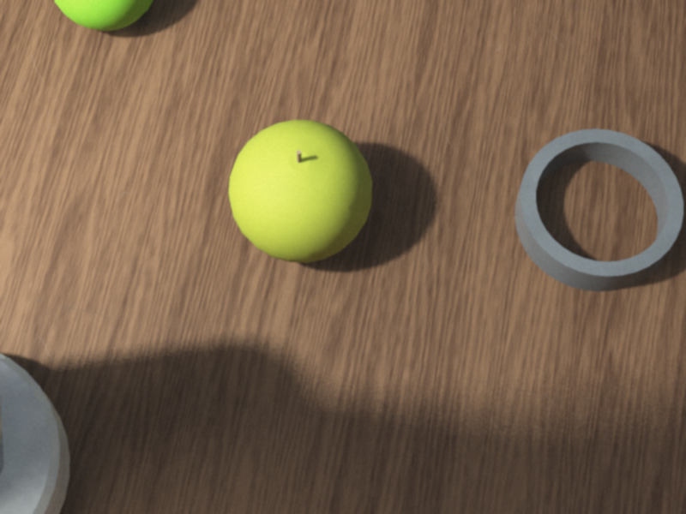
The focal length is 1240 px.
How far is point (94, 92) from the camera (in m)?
0.765
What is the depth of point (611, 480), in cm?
67.4
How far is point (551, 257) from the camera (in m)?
0.699
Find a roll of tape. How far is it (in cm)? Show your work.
Pixel: (623, 158)
Opposite edges: (523, 178), (673, 242)
Span in pixels = sqrt((673 - 523)^2 + (242 - 178)^2) = 163 px
True span ≈ 9.2 cm
Depth = focal length * true span / span in pixels = 1240 * 9.2 / 163 = 70.0 cm
